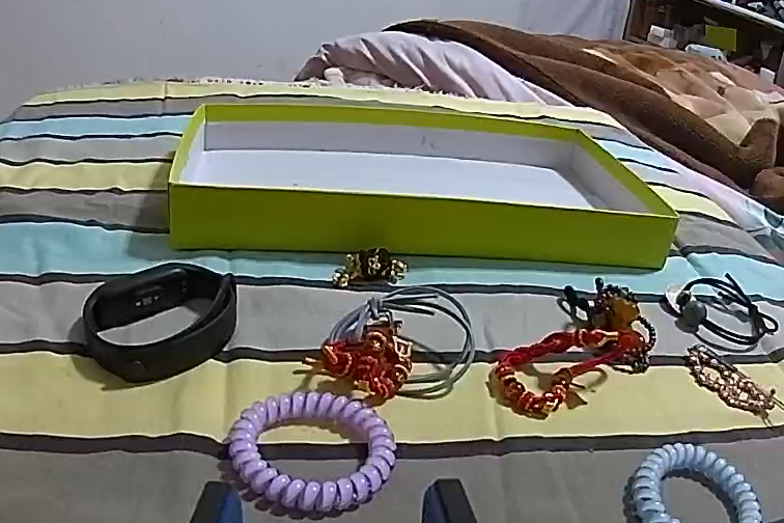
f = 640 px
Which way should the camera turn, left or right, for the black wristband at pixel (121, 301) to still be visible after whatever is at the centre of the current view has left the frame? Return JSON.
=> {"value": "left"}
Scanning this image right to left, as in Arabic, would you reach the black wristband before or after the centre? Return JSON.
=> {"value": "after"}
